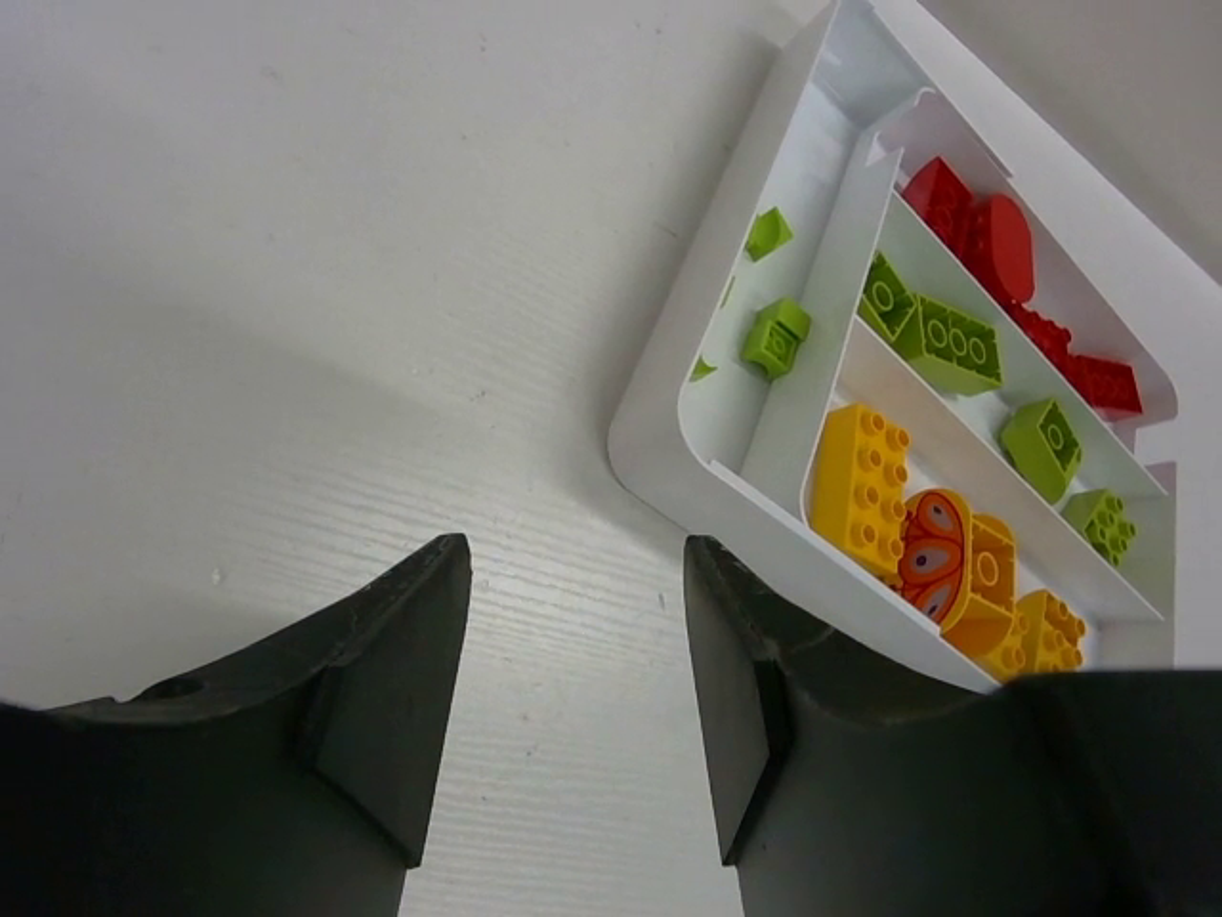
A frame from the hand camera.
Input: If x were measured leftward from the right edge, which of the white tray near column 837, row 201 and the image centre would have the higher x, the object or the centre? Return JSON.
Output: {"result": "the centre"}
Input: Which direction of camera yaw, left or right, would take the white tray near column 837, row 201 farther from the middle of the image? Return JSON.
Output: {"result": "left"}
